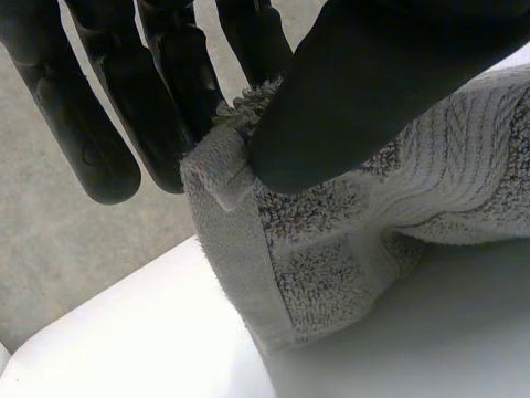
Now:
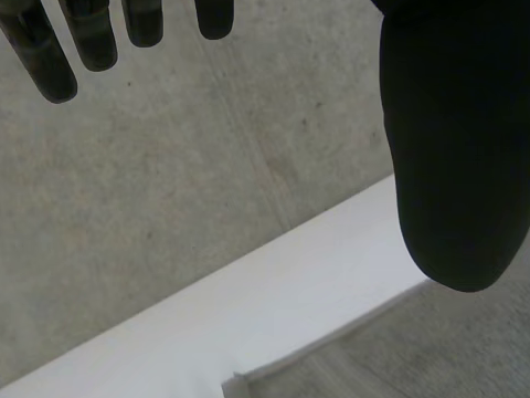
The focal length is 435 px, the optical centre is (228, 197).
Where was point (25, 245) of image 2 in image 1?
[60, 184]
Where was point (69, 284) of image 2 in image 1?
[106, 220]
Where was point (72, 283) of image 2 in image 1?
[109, 219]
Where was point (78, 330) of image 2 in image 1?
[119, 264]
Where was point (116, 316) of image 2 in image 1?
[155, 250]
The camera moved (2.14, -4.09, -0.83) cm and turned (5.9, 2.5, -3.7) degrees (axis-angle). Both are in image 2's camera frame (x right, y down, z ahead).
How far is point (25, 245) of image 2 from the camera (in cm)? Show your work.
Same point in image 1: (60, 184)
Lens distortion: small
Without the rotation = (60, 184) rotated by (-5.9, -2.5, 3.7) degrees = (37, 217)
Disparity in y = 217 - 245 = -28 px
Pixels from centre = 217 - 197 = 20 px
Depth = (focal length * move down - pixels from centre * move ahead) / disparity = (435 * (-4.09) - 20 * (-0.83)) / (-28) = (-1779.15 - (-16.6)) / (-28) = -1762.55 / (-28) = 62.9 cm
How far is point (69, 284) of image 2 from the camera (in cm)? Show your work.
Same point in image 1: (106, 220)
Lens distortion: small
Without the rotation = (106, 220) rotated by (-5.9, -2.5, 3.7) degrees = (81, 257)
Disparity in y = 257 - 284 = -27 px
Pixels from centre = 257 - 197 = 60 px
Depth = (focal length * move down - pixels from centre * move ahead) / disparity = (435 * (-4.09) - 60 * (-0.83)) / (-27) = (-1779.15 - (-49.8)) / (-27) = -1729.35 / (-27) = 64.0 cm
